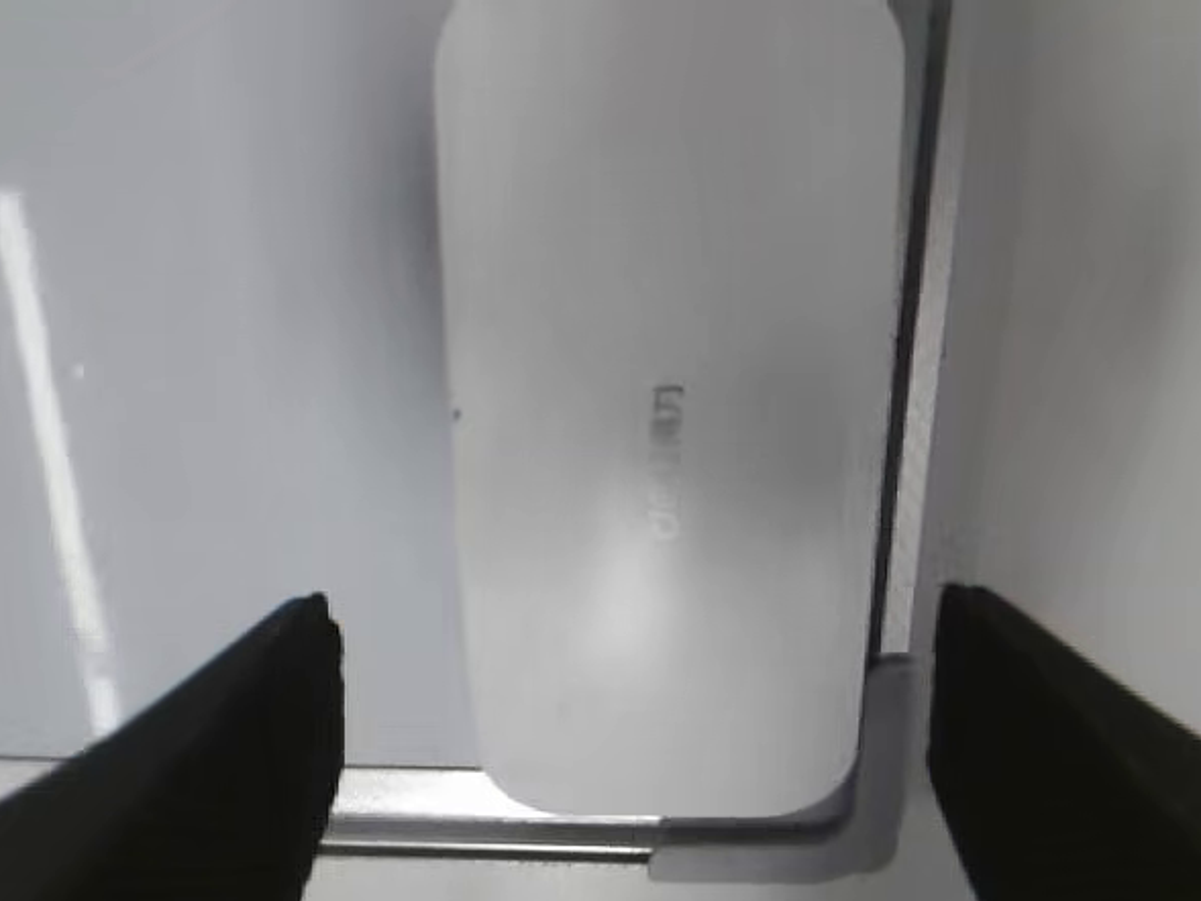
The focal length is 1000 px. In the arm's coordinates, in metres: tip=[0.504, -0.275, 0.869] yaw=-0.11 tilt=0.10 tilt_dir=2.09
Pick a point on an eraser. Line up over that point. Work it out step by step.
Eraser: at (671, 390)
Spot straight below the gripper: (642, 537)
Gap right in the image ≈ 0.004 m
Gap up in the image ≈ 0.024 m
Image right, in the arm's axes = (cos(yaw), sin(yaw)) = (cos(-0.11), sin(-0.11)) = (0.994, -0.110)
Image up, in the arm's axes = (-sin(yaw), cos(yaw)) = (0.110, 0.994)
Move = gap right * image right + gap up * image up = 0.004 * (0.994, -0.110) + 0.024 * (0.110, 0.994) = (0.007, 0.023) m
New position = tip + move = (0.504, -0.275) + (0.007, 0.023) = (0.511, -0.252) m
Length of the move = sqrt(0.007^2 + 0.023^2) = 0.024 m
Lined up to begin with (within 0.02 m)? 0.024 >= 0.02, so no
